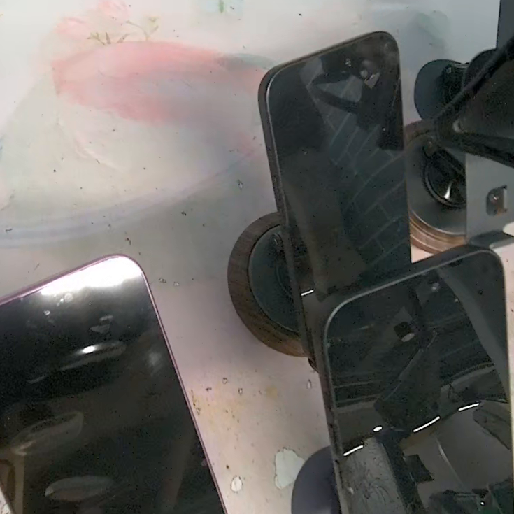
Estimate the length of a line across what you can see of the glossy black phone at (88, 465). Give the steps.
Physical span ≈ 7.0 cm
Edges: (5, 494), (196, 429)
Span in pixels = √((196 - 5)² + (494 - 429)²) = 202 px
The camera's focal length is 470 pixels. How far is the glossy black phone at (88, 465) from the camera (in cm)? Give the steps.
Distance = focal length × physical span / span in pixels = 470 × 7.0 / 202 = 16.3 cm
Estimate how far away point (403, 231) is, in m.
0.247
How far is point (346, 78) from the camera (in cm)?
21.0
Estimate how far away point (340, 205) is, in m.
0.228
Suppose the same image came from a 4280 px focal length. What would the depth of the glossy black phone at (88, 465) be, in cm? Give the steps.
Distance = focal length × physical span / span in pixels = 4280 × 7.0 / 202 = 148.3 cm
